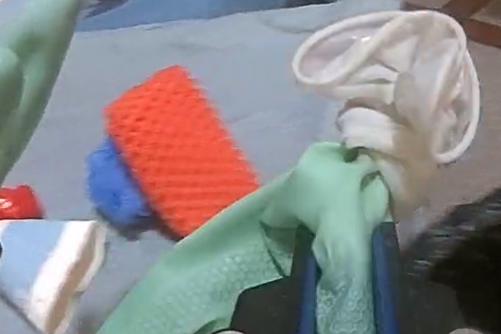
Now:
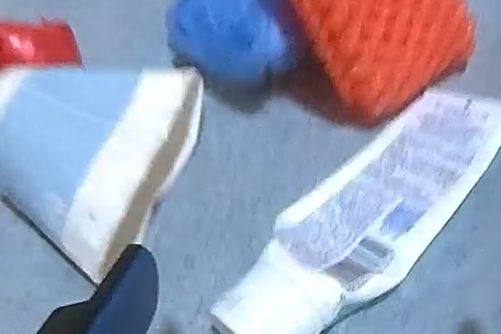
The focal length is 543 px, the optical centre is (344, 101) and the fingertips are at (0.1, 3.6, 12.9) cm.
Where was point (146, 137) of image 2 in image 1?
[66, 260]
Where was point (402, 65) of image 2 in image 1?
[207, 211]
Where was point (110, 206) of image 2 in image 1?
[48, 296]
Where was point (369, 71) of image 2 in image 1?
[185, 216]
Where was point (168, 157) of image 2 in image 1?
[81, 269]
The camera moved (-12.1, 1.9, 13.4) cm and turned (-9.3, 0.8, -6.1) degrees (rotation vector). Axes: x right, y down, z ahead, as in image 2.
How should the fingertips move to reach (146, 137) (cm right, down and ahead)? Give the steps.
In image 1: (66, 260)
Lens distortion: too large to triangulate
Depth by eye ≈ 17.7 cm
Right of the camera ≈ -6.8 cm
Down from the camera ≈ 1.2 cm
From the fingertips = (right, down, depth) - fingertips = (-6.8, 1.2, 17.7) - (0.1, 3.6, 12.9) = (-6.9, -2.4, 4.8) cm
Between the fingers? no
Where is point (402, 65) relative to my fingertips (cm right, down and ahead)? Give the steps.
In image 1: (207, 211)
Lens distortion: small
With the camera's turn undone = (207, 211) rotated by (9.3, -0.8, 6.1) degrees = (195, 107)
Parallax in x = 195 - 402 = -207 px
Pixels from centre = 195 - 344 = -149 px
Depth = (focal length * move right - pixels from centre * move ahead) / parallax = (543 * (-12.1) - (-149) * 13.4) / (-207) = (-6570.3 - (-1996.6)) / (-207) = -4573.7 / (-207) = 22.1 cm
Right of the camera = (x - centre x) * depth / focal length = (402 - 344) * 22.1 / 543 = 2.4 cm
Down from the camera = (y - centre y) * depth / focal length = (65 - 101) * 22.1 / 543 = -1.5 cm
From the fingertips = (right, down, depth) - fingertips = (2.4, -1.5, 22.1) - (0.1, 3.6, 12.9) = (2.3, -5.1, 9.2) cm
Between the fingers? no
